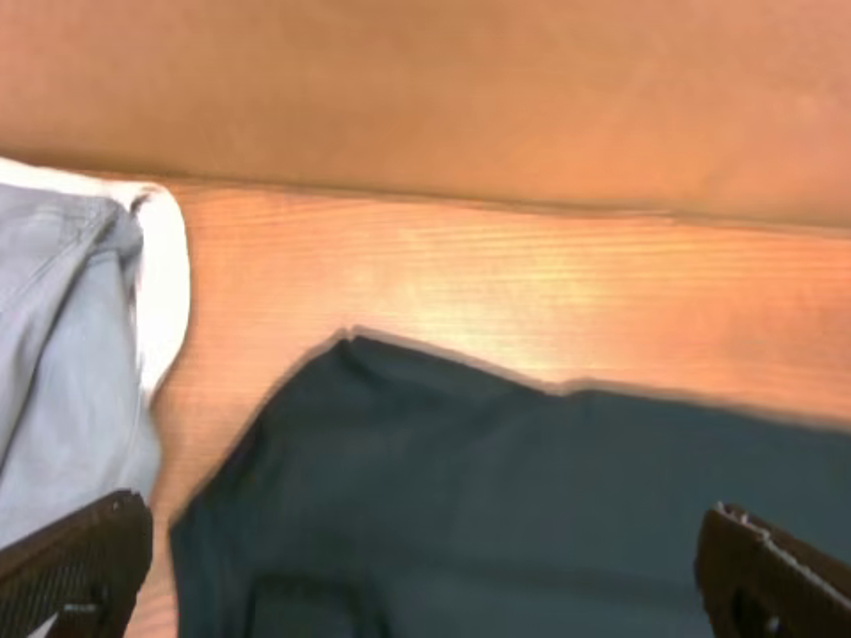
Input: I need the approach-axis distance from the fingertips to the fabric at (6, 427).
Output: Approx. 5.7 inches.
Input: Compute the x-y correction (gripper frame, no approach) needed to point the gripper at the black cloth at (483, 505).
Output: Shift 1.5 inches right and 8.6 inches down.
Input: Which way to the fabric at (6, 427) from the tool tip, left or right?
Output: From what I can see, left.
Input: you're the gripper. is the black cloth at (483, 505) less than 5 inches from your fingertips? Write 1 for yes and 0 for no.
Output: 0
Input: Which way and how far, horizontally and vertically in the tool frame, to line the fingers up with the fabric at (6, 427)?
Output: Move the gripper 7.7 inches left and 3.5 inches down.
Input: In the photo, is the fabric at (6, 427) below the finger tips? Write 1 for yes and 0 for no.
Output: 0.
